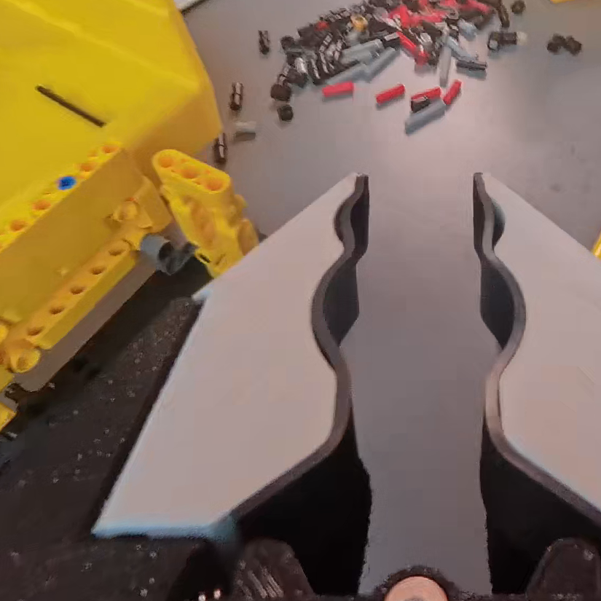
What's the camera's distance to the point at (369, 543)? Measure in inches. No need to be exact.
7 inches

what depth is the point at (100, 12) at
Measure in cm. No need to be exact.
23 centimeters

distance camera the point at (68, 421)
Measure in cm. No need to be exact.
8 centimeters

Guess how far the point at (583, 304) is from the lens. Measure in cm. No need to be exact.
9 centimeters

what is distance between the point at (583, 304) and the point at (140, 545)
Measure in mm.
68 millimeters

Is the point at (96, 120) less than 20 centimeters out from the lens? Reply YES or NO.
NO

